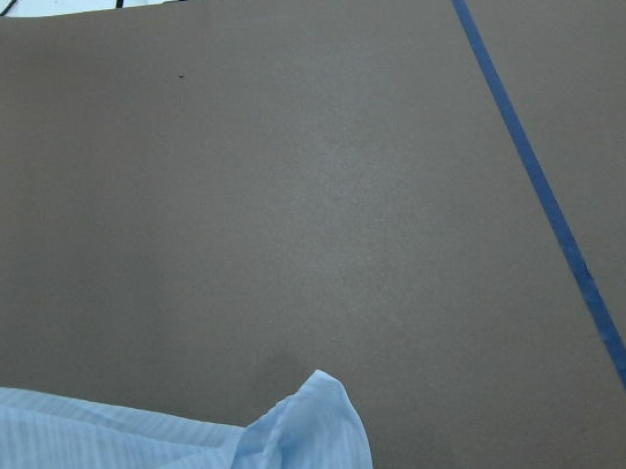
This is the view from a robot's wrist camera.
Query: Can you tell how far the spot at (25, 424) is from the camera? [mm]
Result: The depth is 255mm.
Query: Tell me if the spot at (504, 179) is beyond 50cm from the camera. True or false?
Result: False.
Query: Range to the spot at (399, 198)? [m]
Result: The spot at (399, 198) sits about 0.328m away.
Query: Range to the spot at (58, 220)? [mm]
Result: Looks like 313mm.
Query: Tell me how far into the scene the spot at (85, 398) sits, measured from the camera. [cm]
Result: It's about 26.4cm away.
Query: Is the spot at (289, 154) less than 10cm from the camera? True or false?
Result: False.
